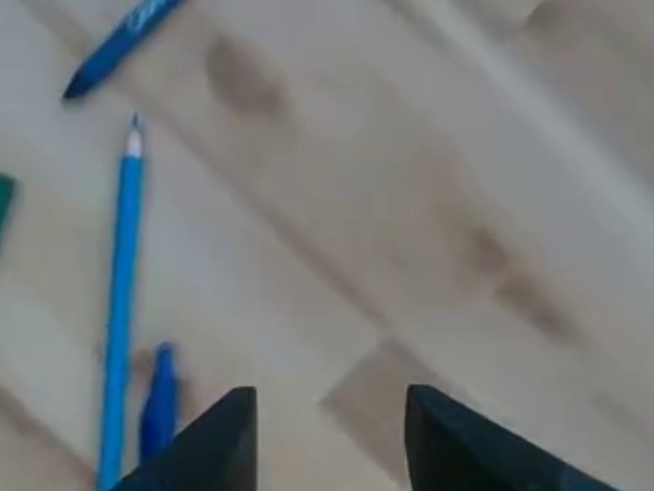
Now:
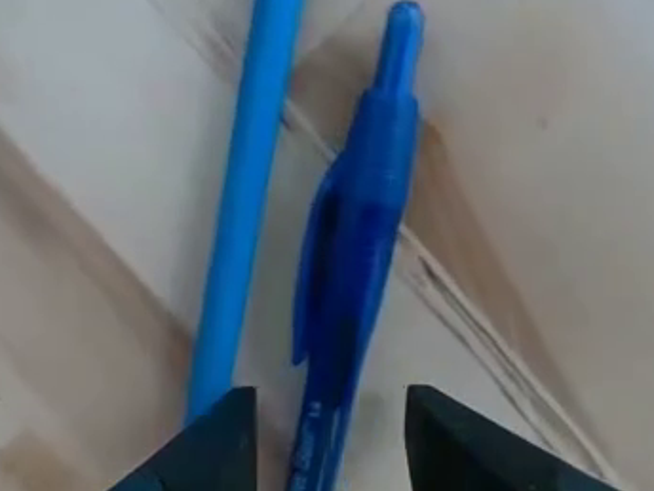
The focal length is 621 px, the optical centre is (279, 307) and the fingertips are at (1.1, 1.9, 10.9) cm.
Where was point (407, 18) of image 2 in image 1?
[166, 350]
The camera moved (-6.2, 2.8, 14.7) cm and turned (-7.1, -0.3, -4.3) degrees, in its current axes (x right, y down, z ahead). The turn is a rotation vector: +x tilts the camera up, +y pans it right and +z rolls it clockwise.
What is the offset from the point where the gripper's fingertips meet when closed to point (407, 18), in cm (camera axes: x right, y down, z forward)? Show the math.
In image 1: (166, 350)
Lens distortion: small
Without the rotation = (166, 350) rotated by (7.1, 0.3, 4.3) degrees = (169, 265)
Shift in y = 265 - 18 = 247 px
Pixels from centre = 265 - 307 = -42 px
Depth = (focal length * move down - pixels from centre * move ahead) / shift = (621 * 2.8 - (-42) * 14.7) / 247 = (1738.8 - (-617.4)) / 247 = 2356.2 / 247 = 9.5 cm
Right of the camera = (x - centre x) * depth / focal length = (407 - 279) * 9.5 / 621 = 2.0 cm
Down from the camera = (y - centre y) * depth / focal length = (18 - 307) * 9.5 / 621 = -4.4 cm
From the fingertips = (right, down, depth) - fingertips = (2.0, -4.4, 9.5) - (1.1, 1.9, 10.9) = (0.9, -6.3, -1.4) cm
Would closing now pinch that exact spot? no
